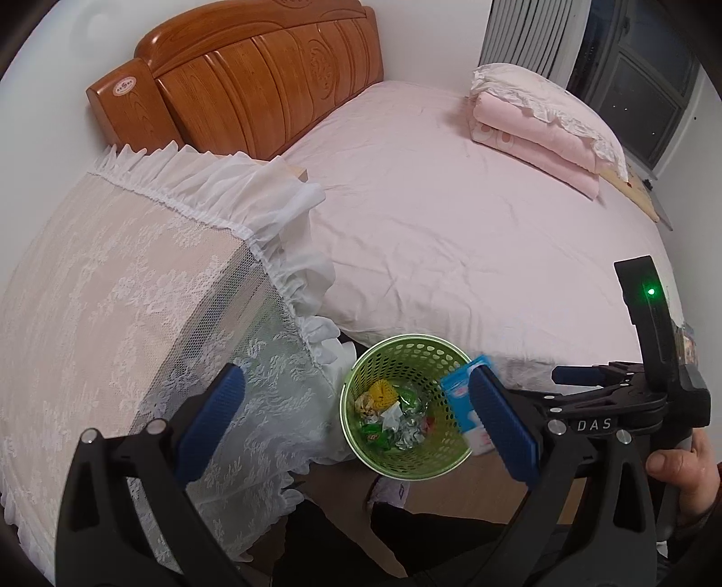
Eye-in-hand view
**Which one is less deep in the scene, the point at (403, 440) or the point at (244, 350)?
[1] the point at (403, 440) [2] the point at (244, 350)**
2

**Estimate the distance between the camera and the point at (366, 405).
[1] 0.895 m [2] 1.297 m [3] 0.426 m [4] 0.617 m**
4

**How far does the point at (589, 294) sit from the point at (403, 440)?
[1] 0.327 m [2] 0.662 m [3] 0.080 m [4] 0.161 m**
2

